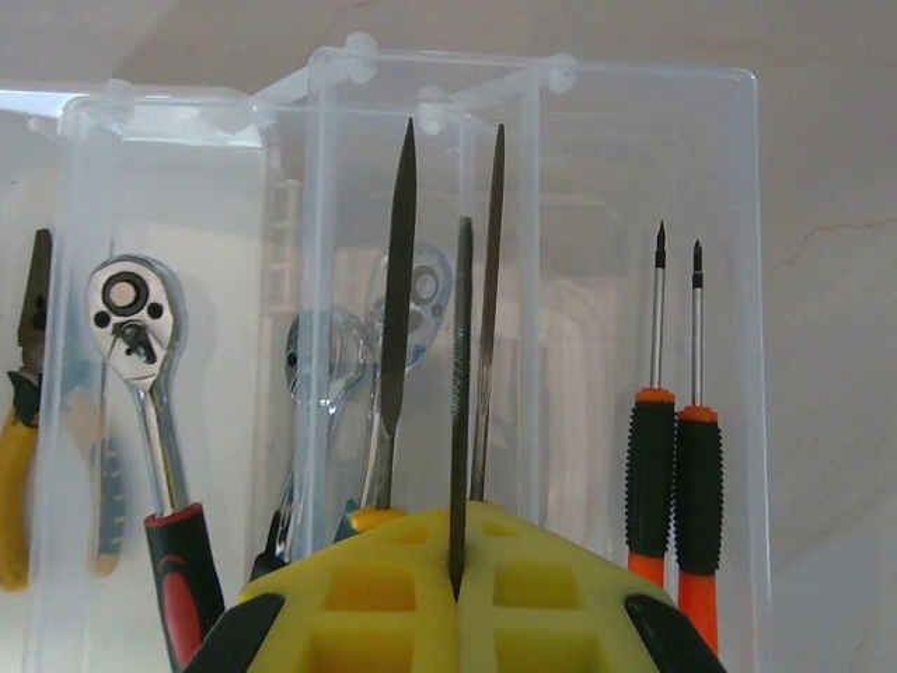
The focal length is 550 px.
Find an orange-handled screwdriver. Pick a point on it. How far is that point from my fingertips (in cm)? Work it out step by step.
Where the fingertips would meet: pixel (453, 533), depth ≈ 9.4 cm
Orange-handled screwdriver: pixel (698, 438), depth ≈ 15.5 cm
Forward = object depth − fingertip depth = 15.5 − 9.4 = 6.1 cm
Right of the fingertips ≈ 7.0 cm
Down from the fingertips ≈ -0.5 cm
Straight-line distance = √(forward² + right² + down²) = √(6.1² + 7.0² + (-0.5)²) = 9.3 cm
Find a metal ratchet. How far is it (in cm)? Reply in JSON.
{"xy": [135, 297], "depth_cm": 17.3}
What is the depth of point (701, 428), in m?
0.155
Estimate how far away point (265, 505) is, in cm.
25.7
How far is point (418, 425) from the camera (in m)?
0.265
